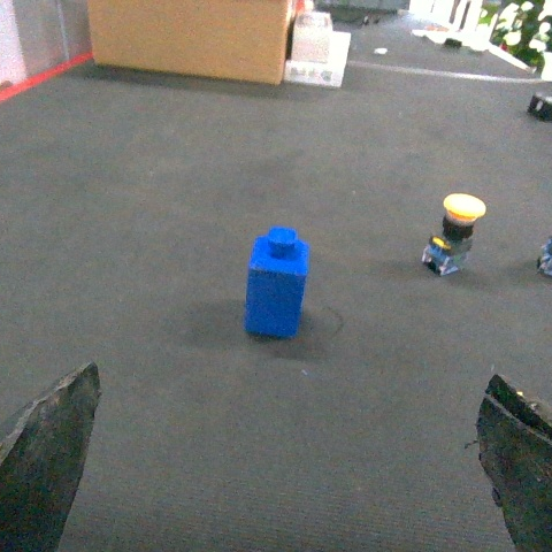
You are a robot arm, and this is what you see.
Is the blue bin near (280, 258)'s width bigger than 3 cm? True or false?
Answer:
True.
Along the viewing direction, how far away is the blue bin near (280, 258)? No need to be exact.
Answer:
15 in.
